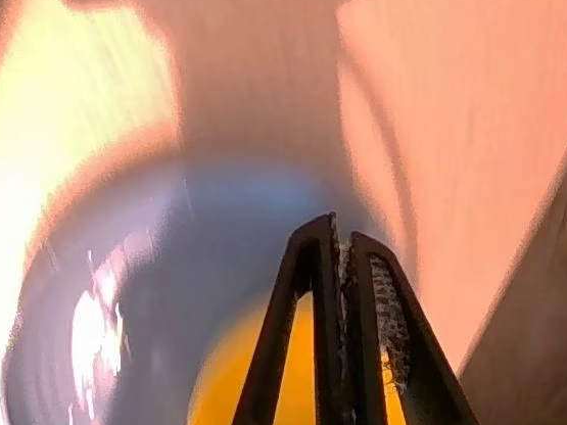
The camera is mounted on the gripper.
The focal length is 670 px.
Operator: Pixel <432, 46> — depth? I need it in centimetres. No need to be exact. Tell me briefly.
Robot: The distance between the lens and pixel <432, 46> is 34 cm.
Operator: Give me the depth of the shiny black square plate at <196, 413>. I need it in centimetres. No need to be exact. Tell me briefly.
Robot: I don't see the shiny black square plate anywhere in the frame.
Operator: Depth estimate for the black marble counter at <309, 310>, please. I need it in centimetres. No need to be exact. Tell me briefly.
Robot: No black marble counter in view, so I can't say.
